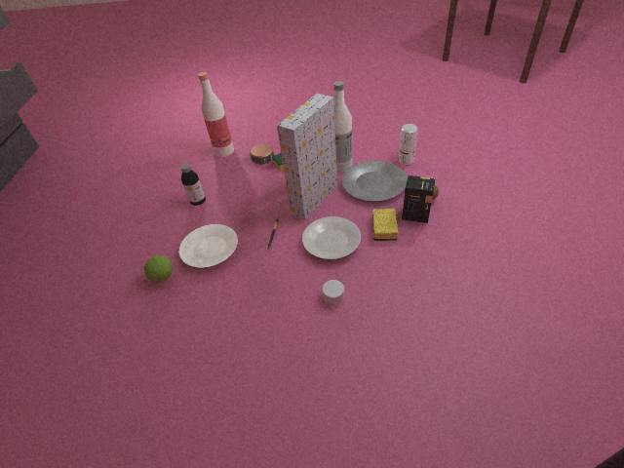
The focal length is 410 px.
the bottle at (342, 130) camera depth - 1.28 m
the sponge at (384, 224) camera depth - 1.16 m
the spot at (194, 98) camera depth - 1.87 m
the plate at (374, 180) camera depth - 1.34 m
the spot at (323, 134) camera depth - 1.15 m
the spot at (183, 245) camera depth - 1.19 m
